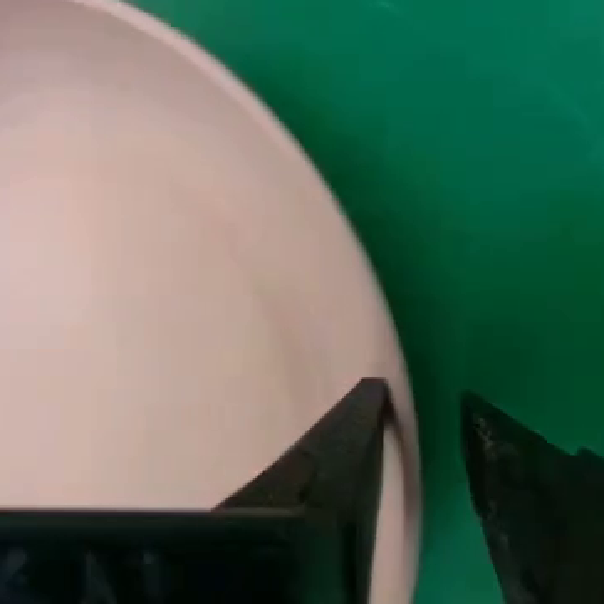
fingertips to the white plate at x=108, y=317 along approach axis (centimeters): 4
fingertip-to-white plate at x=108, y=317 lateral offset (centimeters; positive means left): +8
